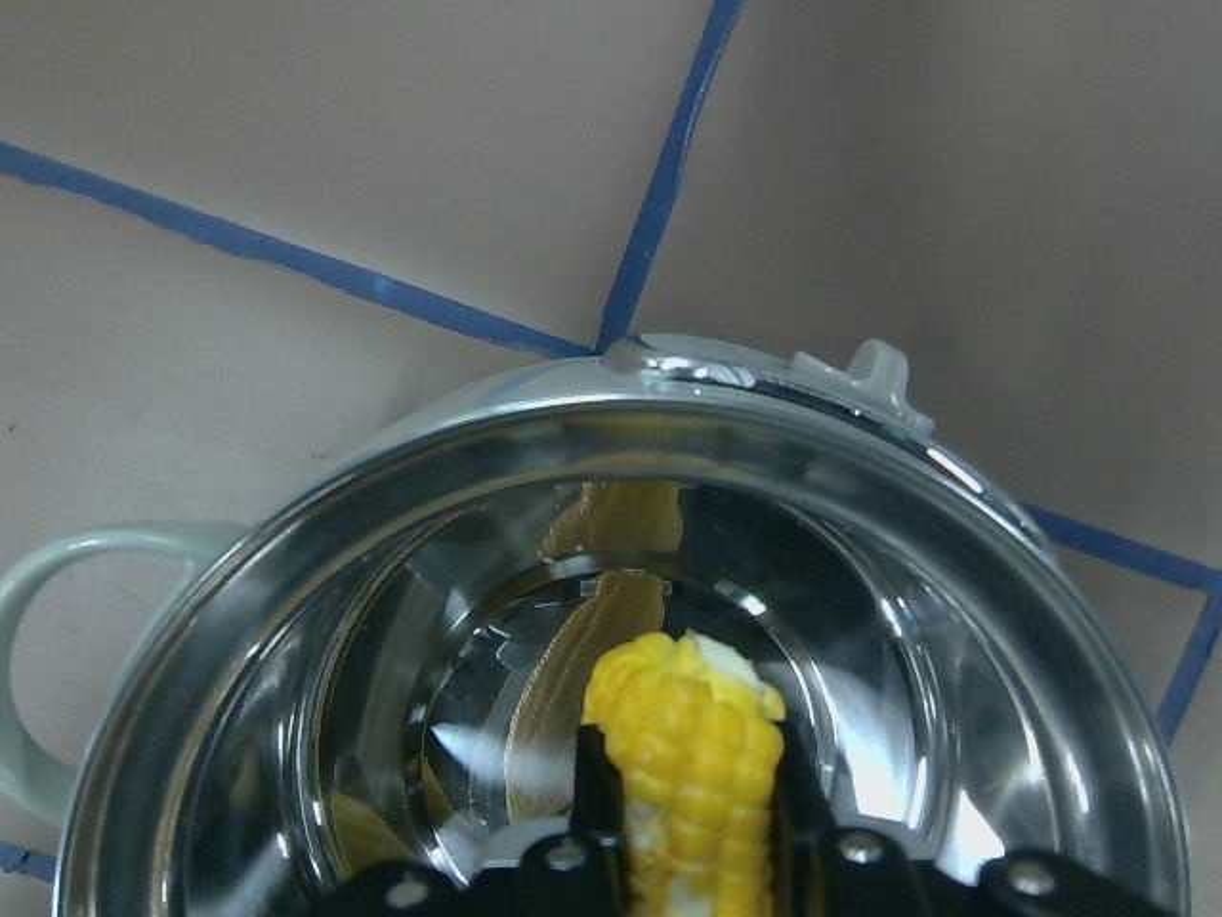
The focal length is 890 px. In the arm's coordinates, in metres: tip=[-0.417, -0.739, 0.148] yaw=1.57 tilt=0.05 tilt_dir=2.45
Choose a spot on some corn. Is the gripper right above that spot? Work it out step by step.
Corn: pixel (684, 715)
Going straight down, the gripper lands at: (684, 779)
Gap right in the image ~ -0.001 m
Gap up in the image ~ 0.015 m
Image right, in the arm's axes = (cos(yaw), sin(yaw)) = (cos(1.57), sin(1.57)) = (0.001, 1.000)
Image up, in the arm's axes = (-sin(yaw), cos(yaw)) = (-1.000, 0.001)
Move = gap right * image right + gap up * image up = -0.001 * (0.001, 1.000) + 0.015 * (-1.000, 0.001) = (-0.015, -0.001) m
New position = tip + move = (-0.417, -0.739) + (-0.015, -0.001) = (-0.432, -0.740) m
Distance to move = sqrt((-0.015)**2 + (-0.001)**2) = 0.015 m
Lined up (within 0.02 m)? 0.015 < 0.02, so yes
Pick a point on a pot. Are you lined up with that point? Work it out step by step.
Pot: pixel (325, 711)
Going straight down, the gripper lands at: (684, 779)
Gap right in the image ~ -0.091 m
Gap up in the image ~ -0.015 m, ignoring height (the point only appears above the landing spot because of the viewpoint)
Image right, in the arm's axes = (cos(yaw), sin(yaw)) = (cos(1.57), sin(1.57)) = (0.001, 1.000)
Image up, in the arm's axes = (-sin(yaw), cos(yaw)) = (-1.000, 0.001)
Move = gap right * image right + gap up * image up = -0.091 * (0.001, 1.000) + (-0.015) * (-1.000, 0.001) = (0.015, -0.091) m
New position = tip + move = (-0.417, -0.739) + (0.015, -0.091) = (-0.402, -0.830) m
Distance to move = sqrt(0.015**2 + (-0.091)**2) = 0.092 m
Lined up (within 0.02 m)? 0.092 >= 0.02, so no
